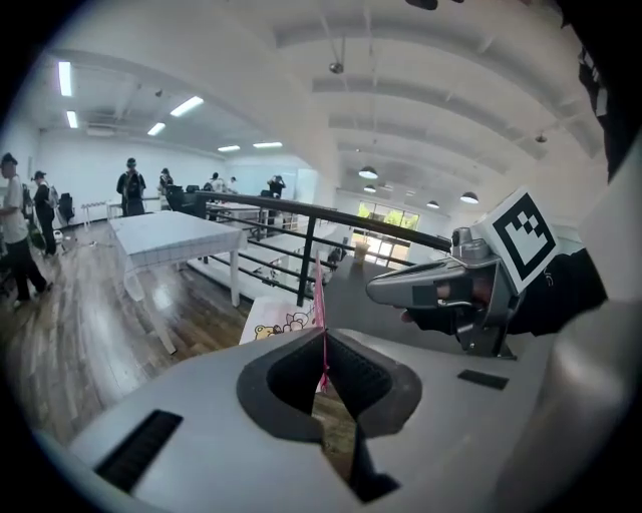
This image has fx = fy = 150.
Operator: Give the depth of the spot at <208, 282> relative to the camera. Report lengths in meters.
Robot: Depth: 1.522 m.
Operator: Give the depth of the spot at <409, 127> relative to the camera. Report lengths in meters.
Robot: Depth: 3.092 m.
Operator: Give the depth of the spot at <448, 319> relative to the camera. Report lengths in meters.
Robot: Depth: 0.138 m.
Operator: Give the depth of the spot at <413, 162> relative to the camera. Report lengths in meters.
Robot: Depth: 4.514 m.
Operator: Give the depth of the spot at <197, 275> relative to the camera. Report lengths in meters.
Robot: Depth: 1.577 m.
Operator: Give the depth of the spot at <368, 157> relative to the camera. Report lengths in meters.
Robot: Depth: 5.242 m.
